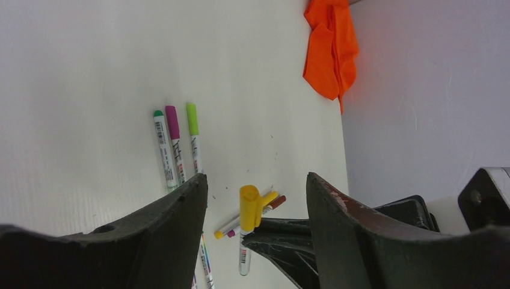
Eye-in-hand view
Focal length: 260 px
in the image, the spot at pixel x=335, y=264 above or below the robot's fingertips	below
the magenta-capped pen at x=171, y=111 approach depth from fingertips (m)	0.15
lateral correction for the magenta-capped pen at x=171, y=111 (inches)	4 left
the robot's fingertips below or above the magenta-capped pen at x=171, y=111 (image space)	below
